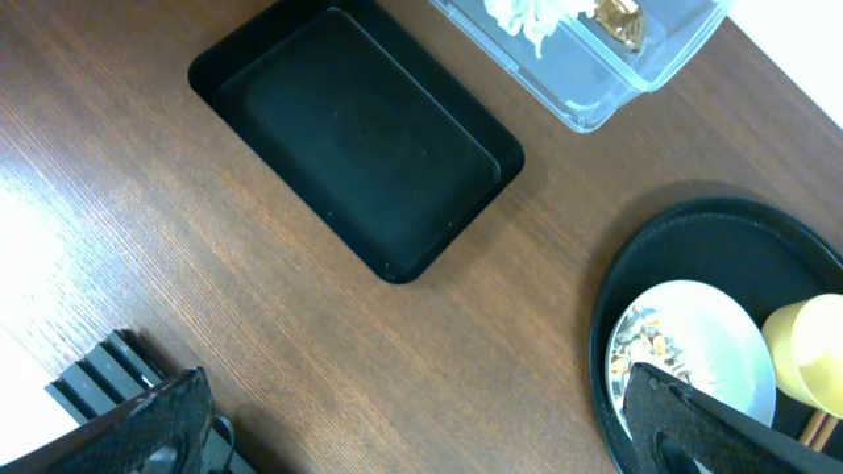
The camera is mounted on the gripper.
To center on the black tray at (364, 124), the arm must translate left.
The axial distance from the jaws to the black tray at (364, 124) is 14.0 inches.
